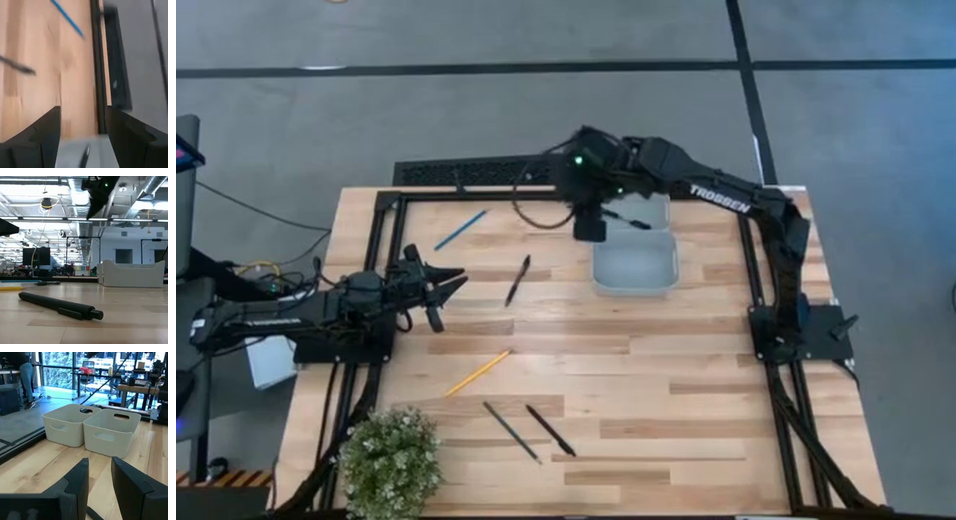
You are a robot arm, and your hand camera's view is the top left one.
Input: Left of the end effector or right of it, where's the dark pen @ [83, 157]? Return JSON.
Output: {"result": "right"}
Input: If the end effector travels 100 mm straight along where it's pointed, does it stop short of the dark pen @ [83, 157]? Return JSON.
Output: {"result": true}
Input: Quick one: in the hand's frame, is the dark pen @ [83, 157] up or down from the tool line, and how far in mm? Return JSON. Count up as positive.
Output: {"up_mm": -228}
